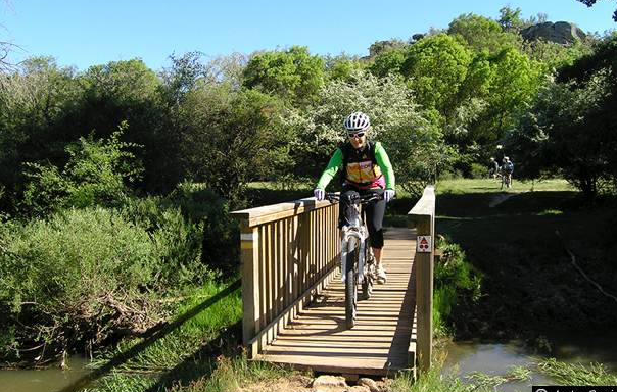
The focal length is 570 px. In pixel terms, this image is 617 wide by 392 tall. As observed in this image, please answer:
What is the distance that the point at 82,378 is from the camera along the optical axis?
23.9ft

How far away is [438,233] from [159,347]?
7.88 meters

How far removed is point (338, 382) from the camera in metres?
4.77

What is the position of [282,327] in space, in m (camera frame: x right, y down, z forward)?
(-0.28, 1.39, 6.06)

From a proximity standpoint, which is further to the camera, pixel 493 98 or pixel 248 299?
pixel 493 98

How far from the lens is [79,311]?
7.74m

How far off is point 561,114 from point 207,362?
56.2 ft

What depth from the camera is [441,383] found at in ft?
15.9

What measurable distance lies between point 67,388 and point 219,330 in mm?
2102

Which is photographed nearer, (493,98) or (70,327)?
(70,327)

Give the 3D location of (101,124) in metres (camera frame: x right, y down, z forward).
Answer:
(-5.31, -1.85, 14.64)

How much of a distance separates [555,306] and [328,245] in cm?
494

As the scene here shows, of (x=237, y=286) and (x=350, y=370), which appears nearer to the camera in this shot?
(x=350, y=370)

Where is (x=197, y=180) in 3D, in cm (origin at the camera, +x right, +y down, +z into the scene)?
(-342, -49, 1759)

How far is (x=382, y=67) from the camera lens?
1591 inches

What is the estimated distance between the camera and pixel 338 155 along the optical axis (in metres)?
6.49

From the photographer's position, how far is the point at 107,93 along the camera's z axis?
15.3m

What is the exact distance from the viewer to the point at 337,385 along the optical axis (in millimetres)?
4732

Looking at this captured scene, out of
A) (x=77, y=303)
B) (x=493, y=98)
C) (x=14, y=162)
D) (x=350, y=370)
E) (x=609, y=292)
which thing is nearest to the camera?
(x=350, y=370)

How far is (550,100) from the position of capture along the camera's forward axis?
812 inches

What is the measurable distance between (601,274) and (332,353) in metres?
8.60

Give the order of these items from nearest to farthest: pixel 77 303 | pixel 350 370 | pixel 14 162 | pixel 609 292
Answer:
pixel 350 370
pixel 77 303
pixel 609 292
pixel 14 162

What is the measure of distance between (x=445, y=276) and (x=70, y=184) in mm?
7643
